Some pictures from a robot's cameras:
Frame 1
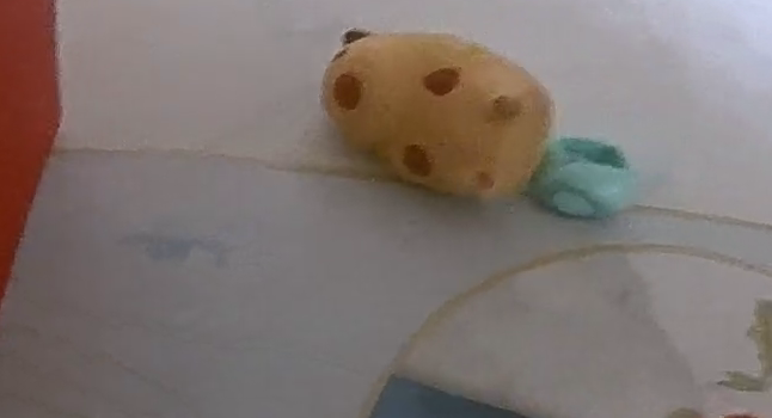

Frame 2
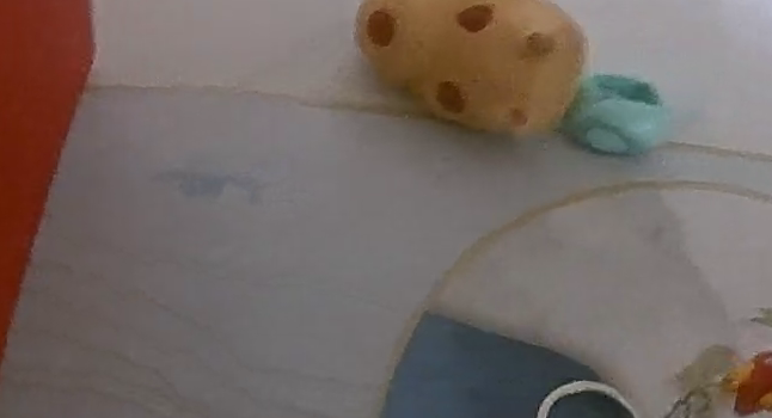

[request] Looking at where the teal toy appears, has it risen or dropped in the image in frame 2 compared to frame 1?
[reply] Risen
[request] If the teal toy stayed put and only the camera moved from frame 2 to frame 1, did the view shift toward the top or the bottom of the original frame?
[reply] The top
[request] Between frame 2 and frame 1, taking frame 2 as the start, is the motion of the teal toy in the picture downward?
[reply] Yes
